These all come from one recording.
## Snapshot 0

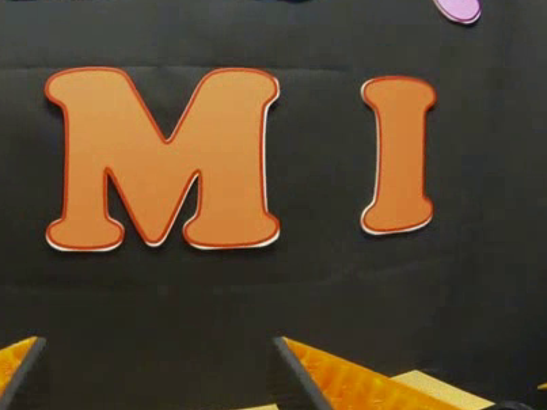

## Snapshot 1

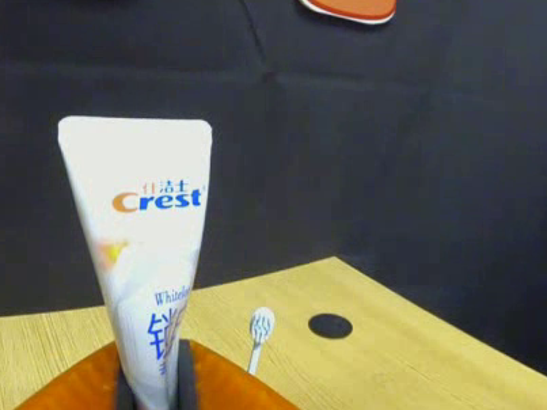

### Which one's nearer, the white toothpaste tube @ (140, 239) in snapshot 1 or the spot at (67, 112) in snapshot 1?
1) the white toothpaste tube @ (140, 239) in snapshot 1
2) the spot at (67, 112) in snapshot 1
1

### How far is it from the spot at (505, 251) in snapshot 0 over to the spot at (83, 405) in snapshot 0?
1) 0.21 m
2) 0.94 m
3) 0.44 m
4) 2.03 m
2

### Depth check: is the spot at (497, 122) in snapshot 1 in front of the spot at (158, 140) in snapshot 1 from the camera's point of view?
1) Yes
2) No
2

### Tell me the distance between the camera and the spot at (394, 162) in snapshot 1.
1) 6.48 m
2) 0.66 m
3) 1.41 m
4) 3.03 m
2

